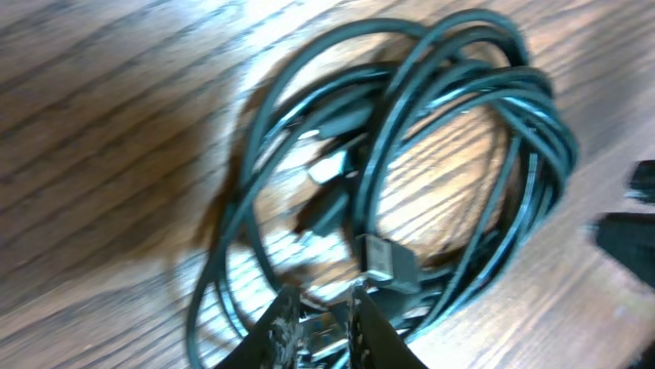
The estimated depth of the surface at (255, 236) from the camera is 4.1 inches.
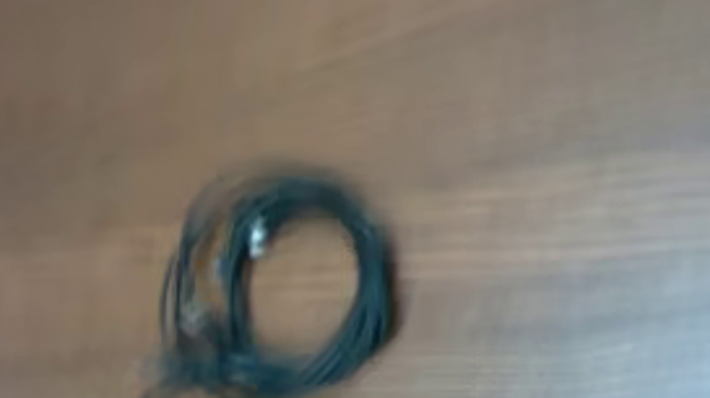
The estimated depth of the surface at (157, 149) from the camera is 22.1 inches.
